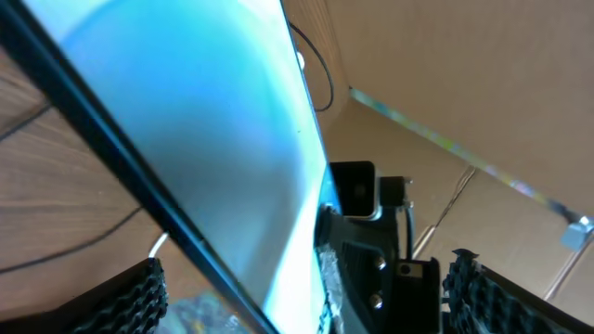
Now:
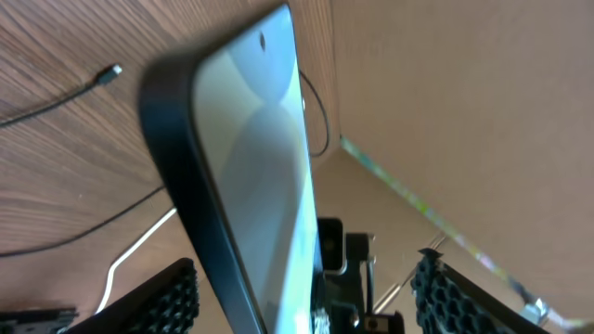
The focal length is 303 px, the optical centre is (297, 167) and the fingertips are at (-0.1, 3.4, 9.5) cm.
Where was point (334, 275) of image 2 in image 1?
[363, 220]
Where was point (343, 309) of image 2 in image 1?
[365, 250]
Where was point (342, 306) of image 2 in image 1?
[363, 247]
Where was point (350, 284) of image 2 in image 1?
[382, 230]
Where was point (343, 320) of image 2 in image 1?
[366, 263]
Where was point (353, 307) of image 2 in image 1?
[378, 250]
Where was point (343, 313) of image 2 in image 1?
[366, 254]
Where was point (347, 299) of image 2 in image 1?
[369, 240]
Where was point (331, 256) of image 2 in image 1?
[361, 202]
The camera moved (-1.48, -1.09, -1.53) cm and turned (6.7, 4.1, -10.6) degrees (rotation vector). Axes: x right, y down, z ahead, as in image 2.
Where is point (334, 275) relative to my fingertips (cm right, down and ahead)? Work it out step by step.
Same point in image 1: (363, 220)
Lens distortion: small
Corrected for the turn = (363, 220) rotated by (-6.7, -4.1, 10.6) degrees = (328, 266)
Shift in y = 266 − 275 = -9 px, too small to triangulate
Depth ≈ 22.4 cm
Right of the camera = (x − centre x) × depth ÷ focal length = (334 − 297) × 22.4 ÷ 303 = 2.7 cm
Down from the camera = (y − centre y) × depth ÷ focal length = (275 − 167) × 22.4 ÷ 303 = 8.0 cm
Offset = (right, down, depth) − fingertips = (2.7, 8.0, 22.4) − (-0.1, 3.4, 9.5) = (2.8, 4.6, 12.9) cm
Between the fingers? no
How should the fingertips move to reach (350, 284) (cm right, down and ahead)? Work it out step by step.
Same point in image 1: (382, 230)
Lens distortion: small
Corrected for the turn = (382, 230) rotated by (-6.7, -4.1, 10.6) degrees = (345, 280)
Shift in x = 345 − 350 = -5 px, too small to triangulate
Depth ≈ 22.1 cm
Right of the camera = (x − centre x) × depth ÷ focal length = (350 − 297) × 22.1 ÷ 303 = 3.9 cm
Down from the camera = (y − centre y) × depth ÷ focal length = (284 − 167) × 22.1 ÷ 303 = 8.5 cm
Offset = (right, down, depth) − fingertips = (3.9, 8.5, 22.1) − (-0.1, 3.4, 9.5) = (4.0, 5.1, 12.6) cm
Between the fingers? no
